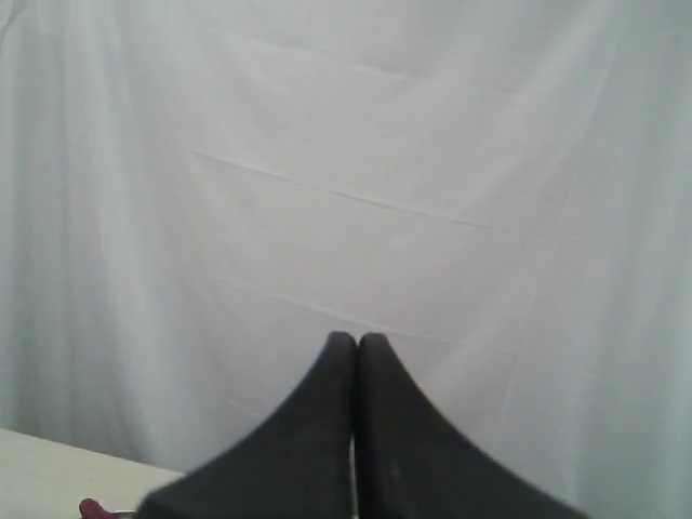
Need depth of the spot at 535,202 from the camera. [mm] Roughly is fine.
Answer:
Approx. 891 millimeters.
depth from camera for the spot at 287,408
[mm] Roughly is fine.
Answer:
Approx. 83 millimeters.
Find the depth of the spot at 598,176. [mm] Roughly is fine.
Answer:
Approx. 859 millimeters.
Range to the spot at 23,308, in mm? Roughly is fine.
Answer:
Approx. 1116 millimeters.
